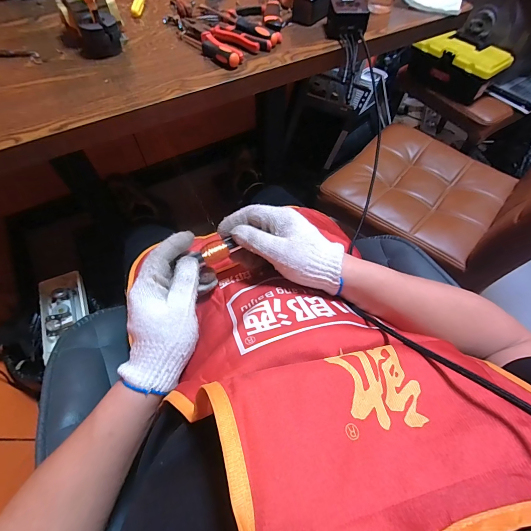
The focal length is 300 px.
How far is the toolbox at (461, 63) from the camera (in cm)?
102.8
